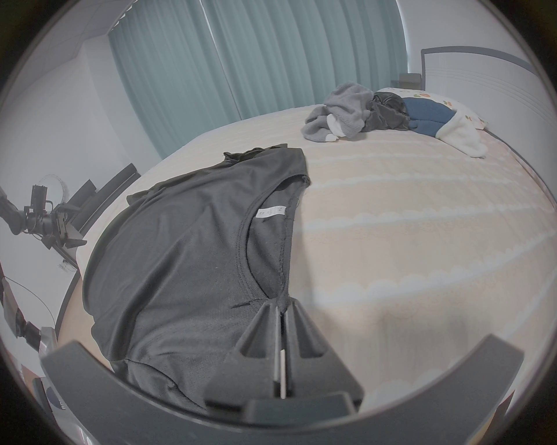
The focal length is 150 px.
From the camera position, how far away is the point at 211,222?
0.618 ft

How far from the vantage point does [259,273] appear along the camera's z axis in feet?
0.415

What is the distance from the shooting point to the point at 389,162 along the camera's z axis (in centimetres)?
21.0

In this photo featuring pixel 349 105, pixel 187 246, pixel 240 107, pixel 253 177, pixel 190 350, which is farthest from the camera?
pixel 240 107

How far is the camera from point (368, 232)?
0.137m

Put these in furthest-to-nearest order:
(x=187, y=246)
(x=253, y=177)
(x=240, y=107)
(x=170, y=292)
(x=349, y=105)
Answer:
1. (x=240, y=107)
2. (x=349, y=105)
3. (x=253, y=177)
4. (x=187, y=246)
5. (x=170, y=292)

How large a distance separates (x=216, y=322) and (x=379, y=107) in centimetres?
56.5

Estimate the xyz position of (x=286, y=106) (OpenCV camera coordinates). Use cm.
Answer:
(8.2, -113.8, 124.7)

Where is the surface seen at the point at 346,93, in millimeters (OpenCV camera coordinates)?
(176, -333, 291)

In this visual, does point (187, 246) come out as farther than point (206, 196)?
No

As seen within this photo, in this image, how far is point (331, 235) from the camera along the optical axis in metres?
0.147

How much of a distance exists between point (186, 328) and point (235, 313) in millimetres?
53

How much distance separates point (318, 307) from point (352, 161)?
0.236 meters

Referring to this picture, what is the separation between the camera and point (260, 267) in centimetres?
13.0

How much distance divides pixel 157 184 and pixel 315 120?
509 mm

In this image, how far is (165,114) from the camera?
1.418 metres

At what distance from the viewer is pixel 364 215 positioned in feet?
0.498

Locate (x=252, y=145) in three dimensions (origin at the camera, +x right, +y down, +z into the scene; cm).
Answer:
(-7.8, -23.6, 42.3)

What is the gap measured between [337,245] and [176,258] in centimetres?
18.4

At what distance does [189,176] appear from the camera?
354mm

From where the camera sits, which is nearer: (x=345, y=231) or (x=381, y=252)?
(x=381, y=252)

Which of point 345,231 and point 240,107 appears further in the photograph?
point 240,107
